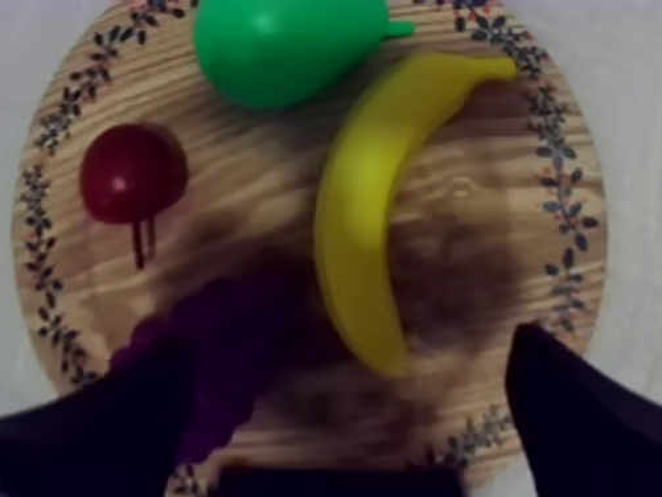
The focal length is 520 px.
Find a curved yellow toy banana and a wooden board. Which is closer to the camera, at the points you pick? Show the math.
Curved yellow toy banana: at (411, 101), depth ≈ 19.7 cm
Wooden board: at (498, 242), depth ≈ 22.9 cm
Depths: 19.7 < 22.9
Closer: curved yellow toy banana
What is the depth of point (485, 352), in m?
0.23
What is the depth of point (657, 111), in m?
0.23
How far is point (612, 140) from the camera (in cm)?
23.1
